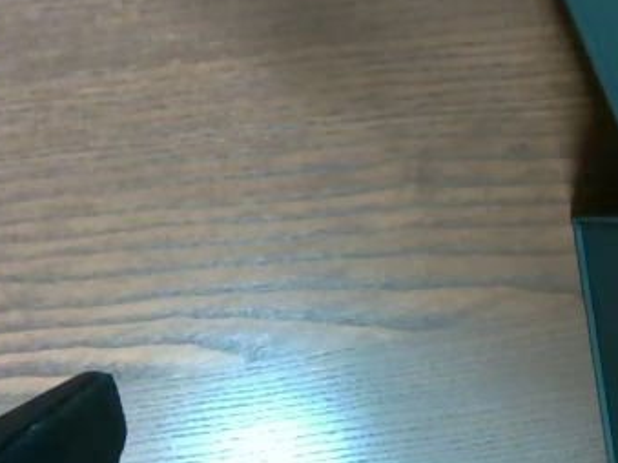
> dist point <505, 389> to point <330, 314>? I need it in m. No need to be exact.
0.09
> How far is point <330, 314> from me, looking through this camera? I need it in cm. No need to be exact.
28
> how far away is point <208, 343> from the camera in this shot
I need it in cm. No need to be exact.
29
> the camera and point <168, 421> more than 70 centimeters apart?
No
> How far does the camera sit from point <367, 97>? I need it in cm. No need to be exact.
28
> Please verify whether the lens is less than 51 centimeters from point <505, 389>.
Yes
